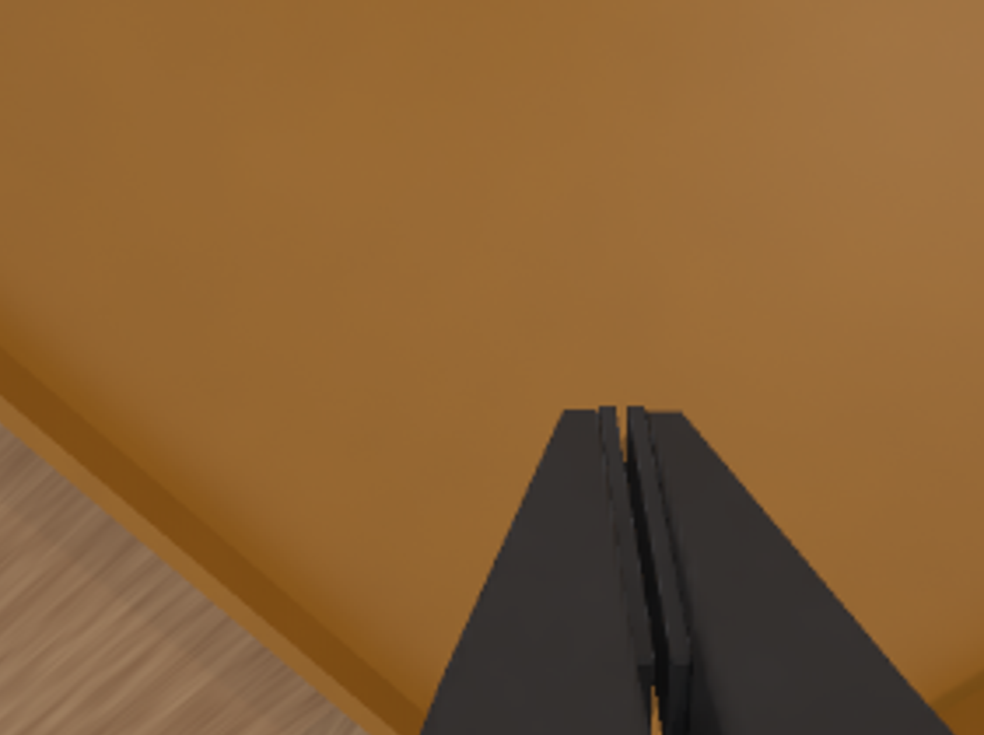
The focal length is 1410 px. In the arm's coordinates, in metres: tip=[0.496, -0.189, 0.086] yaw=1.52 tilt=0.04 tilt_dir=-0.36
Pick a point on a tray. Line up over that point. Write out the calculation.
Tray: pixel (541, 22)
Where the gripper would land: (578, 96)
Gap right in the image ≈ -0.006 m
Gap up in the image ≈ 0.011 m
Image right, in the arm's axes = (cos(yaw), sin(yaw)) = (cos(1.52), sin(1.52)) = (0.051, 0.999)
Image up, in the arm's axes = (-sin(yaw), cos(yaw)) = (-0.999, 0.051)
Move = gap right · image right + gap up · image up = -0.006 · (0.051, 0.999) + 0.011 · (-0.999, 0.051) = (-0.011, -0.005) m
Goal = tip + move = (0.496, -0.189) + (-0.011, -0.005) = (0.485, -0.194) m
Distance to move = √((-0.011)² + (-0.005)²) = 0.012 m
Lined up already (within 0.02 m)? 0.012 < 0.02, so yes
